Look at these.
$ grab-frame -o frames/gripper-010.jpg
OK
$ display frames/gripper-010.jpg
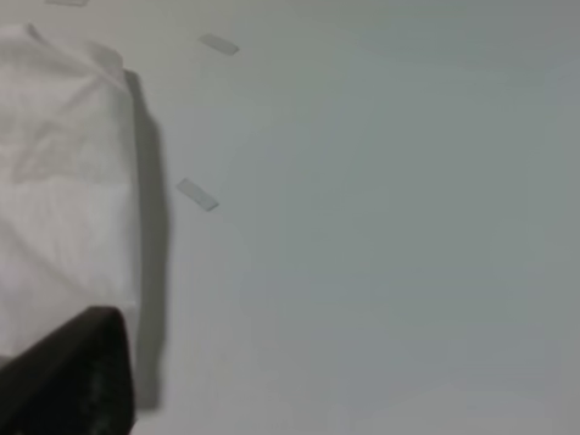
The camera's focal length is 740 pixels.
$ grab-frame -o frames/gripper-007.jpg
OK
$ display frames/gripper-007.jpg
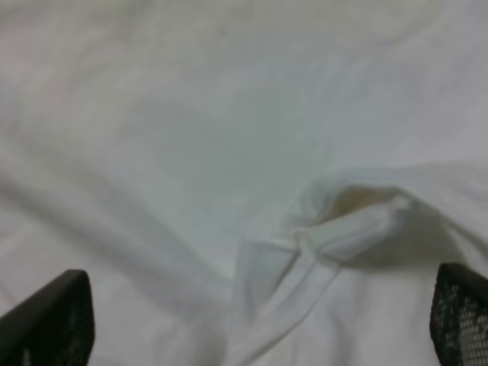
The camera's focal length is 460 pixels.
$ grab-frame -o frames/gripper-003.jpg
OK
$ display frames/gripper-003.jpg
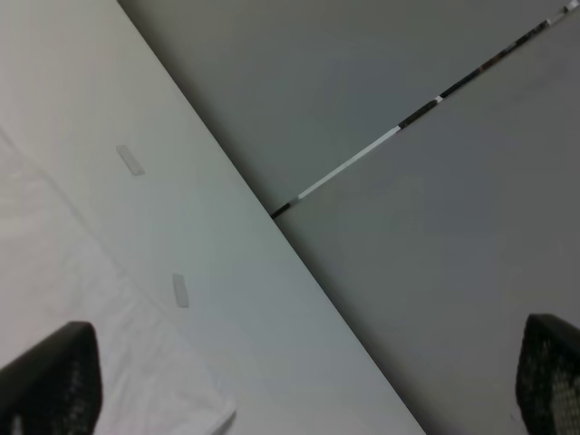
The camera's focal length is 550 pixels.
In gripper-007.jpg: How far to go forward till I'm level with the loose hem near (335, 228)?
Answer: Only counting the approach direction, the loose hem near (335, 228) is forward of the fingertip plane by 0.062m.
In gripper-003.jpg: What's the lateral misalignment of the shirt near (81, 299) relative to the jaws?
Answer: Compared with the fingertips, the shirt near (81, 299) sits off to the side by 0.150m left.
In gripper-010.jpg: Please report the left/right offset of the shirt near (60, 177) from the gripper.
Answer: The sideways correction needed to align the end effector with the shirt near (60, 177) is 0.194m left.
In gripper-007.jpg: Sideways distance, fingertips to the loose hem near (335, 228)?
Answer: The left/right displacement of the loose hem near (335, 228) relative to the tool tip is 0.035m right.
